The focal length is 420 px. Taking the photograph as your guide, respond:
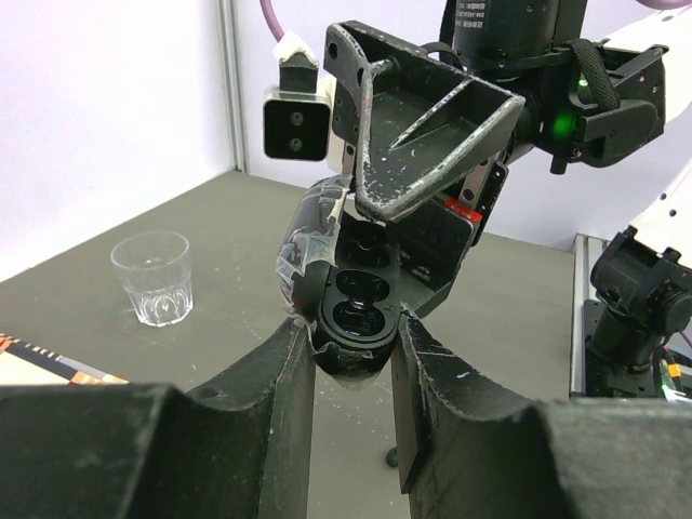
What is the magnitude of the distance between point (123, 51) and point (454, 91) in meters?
0.692

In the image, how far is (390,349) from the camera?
116mm

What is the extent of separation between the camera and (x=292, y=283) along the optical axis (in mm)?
109

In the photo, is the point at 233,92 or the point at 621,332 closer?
the point at 621,332

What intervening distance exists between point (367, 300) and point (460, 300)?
0.475m

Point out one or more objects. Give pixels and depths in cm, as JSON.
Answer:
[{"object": "taped lid", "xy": [311, 231], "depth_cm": 11.3}, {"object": "case", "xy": [357, 294], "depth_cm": 13.1}]

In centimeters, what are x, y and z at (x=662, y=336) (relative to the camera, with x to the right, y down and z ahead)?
(32.8, 8.1, 44.1)

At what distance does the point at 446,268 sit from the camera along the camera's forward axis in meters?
0.226

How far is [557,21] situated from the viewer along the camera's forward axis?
0.232 m

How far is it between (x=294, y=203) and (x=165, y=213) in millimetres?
231

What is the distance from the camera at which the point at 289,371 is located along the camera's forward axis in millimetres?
88

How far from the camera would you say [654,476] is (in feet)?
0.095

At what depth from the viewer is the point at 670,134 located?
62.4 centimetres

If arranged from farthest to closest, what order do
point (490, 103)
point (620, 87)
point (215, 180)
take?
point (215, 180) → point (620, 87) → point (490, 103)

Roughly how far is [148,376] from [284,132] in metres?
0.317

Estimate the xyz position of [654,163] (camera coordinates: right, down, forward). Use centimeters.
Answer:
(47.3, -15.0, 65.1)

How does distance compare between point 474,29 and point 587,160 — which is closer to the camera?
point 474,29

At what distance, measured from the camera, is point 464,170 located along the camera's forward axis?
152 mm
